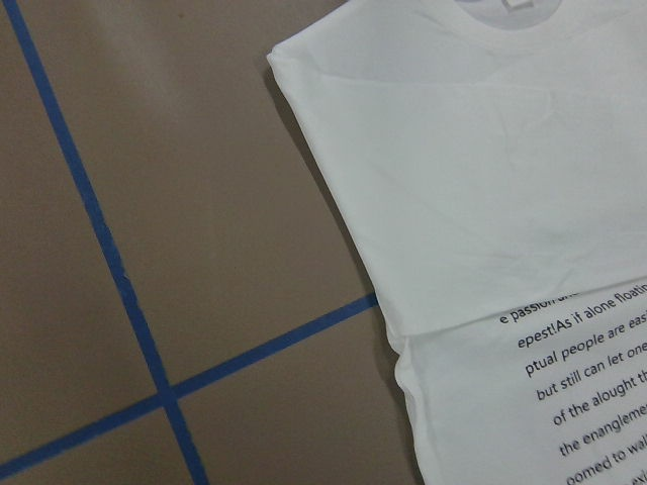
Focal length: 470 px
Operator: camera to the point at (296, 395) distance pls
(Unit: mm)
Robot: 340 millimetres
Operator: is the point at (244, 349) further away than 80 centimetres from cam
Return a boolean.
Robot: false
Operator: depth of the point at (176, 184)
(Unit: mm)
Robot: 362 millimetres
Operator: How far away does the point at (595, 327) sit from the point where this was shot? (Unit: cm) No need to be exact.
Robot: 38 centimetres
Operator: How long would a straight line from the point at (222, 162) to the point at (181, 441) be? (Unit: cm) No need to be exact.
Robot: 21 centimetres
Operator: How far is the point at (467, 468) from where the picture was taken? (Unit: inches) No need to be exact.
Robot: 13 inches
